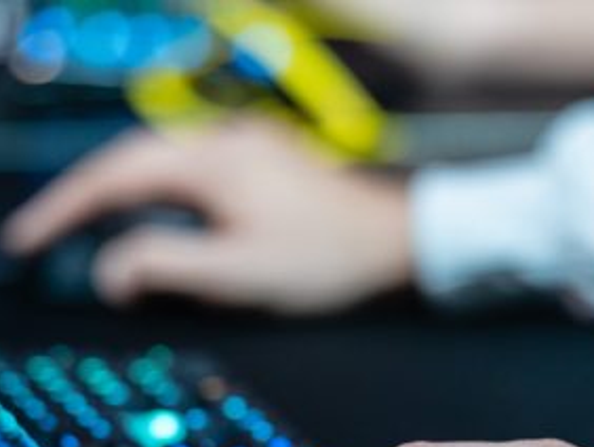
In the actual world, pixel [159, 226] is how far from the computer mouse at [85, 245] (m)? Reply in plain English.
Looks like 0.05 m.

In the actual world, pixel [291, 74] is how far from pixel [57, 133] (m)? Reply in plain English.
Looks like 0.18 m.

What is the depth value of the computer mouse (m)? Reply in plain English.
Depth: 1.64 m.

